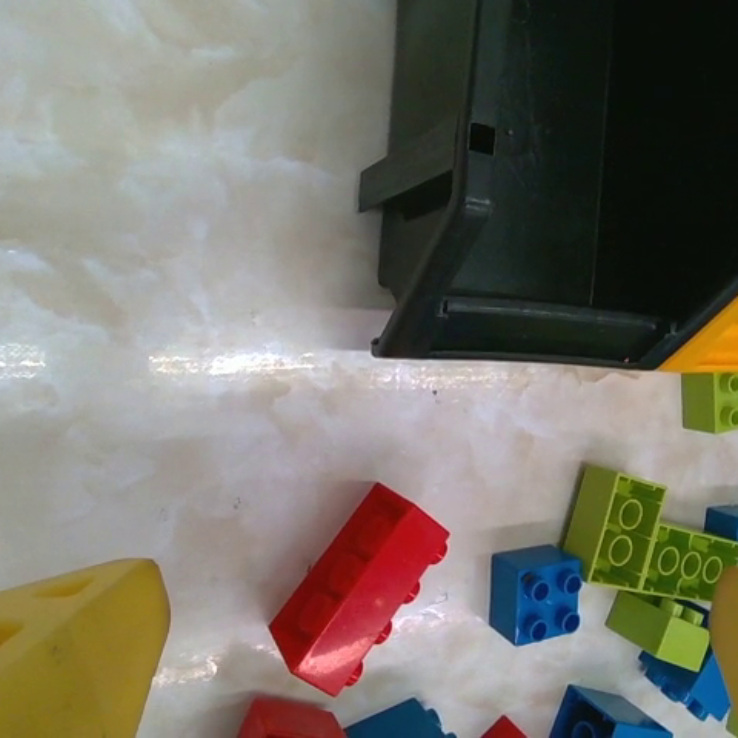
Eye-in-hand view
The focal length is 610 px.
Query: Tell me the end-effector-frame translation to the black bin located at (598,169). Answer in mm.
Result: 68 mm right, 37 mm up and 203 mm forward
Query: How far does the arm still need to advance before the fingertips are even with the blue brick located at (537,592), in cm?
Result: about 10.9 cm
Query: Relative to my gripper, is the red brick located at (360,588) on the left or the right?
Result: left
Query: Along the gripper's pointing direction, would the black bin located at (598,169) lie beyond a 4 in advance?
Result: yes
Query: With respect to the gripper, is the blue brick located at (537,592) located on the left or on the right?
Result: right
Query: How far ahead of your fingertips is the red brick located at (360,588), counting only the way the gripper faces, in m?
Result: about 0.075 m
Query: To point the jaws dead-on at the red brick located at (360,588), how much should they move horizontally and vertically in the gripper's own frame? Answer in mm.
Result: 25 mm left and 75 mm down
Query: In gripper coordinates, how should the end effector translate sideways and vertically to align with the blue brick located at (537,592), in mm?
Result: 39 mm right and 112 mm down
